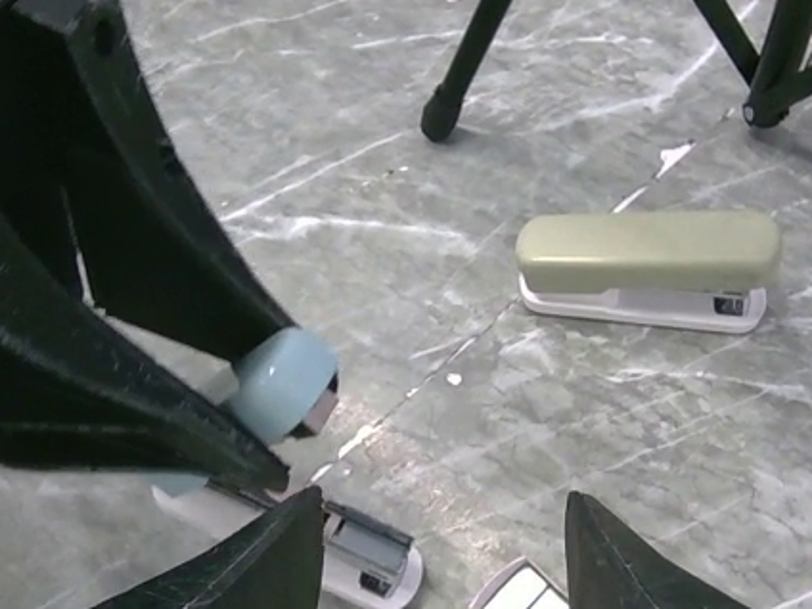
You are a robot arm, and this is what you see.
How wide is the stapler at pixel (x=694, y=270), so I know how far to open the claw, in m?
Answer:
0.049
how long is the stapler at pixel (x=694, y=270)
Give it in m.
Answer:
0.100
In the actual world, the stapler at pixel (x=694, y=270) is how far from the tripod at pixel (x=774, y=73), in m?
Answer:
0.119
